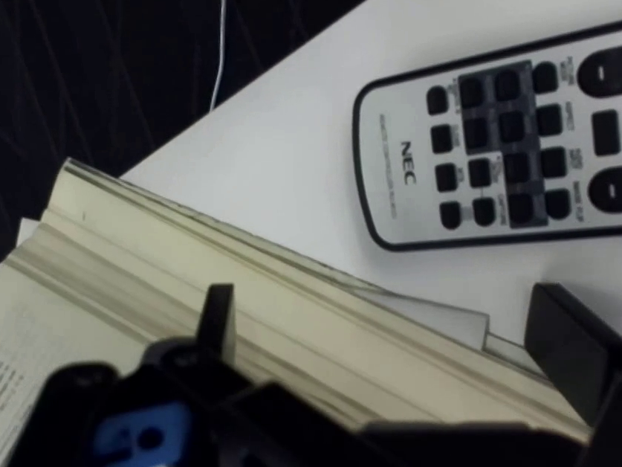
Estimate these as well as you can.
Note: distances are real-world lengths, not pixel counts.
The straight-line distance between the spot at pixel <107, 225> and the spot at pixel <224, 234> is 5cm.
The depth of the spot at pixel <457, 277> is 17cm.
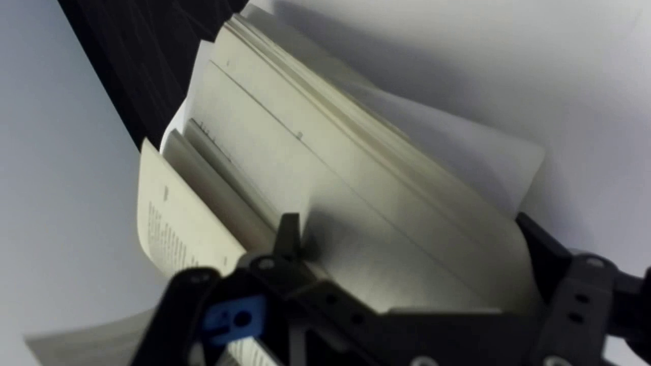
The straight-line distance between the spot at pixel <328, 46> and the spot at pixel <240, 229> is 12cm.
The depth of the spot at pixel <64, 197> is 204cm.
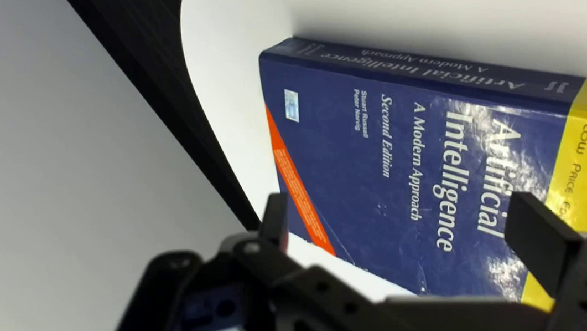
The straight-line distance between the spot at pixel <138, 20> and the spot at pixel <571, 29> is 217cm.
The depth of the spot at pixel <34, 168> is 207cm.
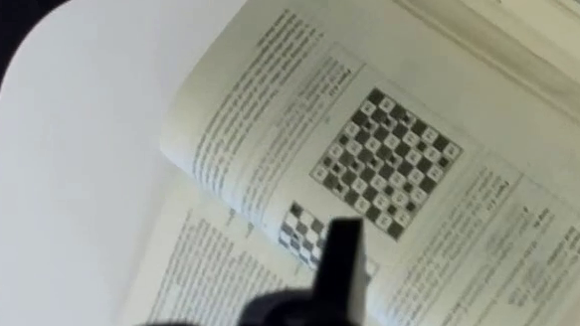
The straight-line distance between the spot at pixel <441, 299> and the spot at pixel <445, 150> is 7cm.
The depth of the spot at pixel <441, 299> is 34cm.
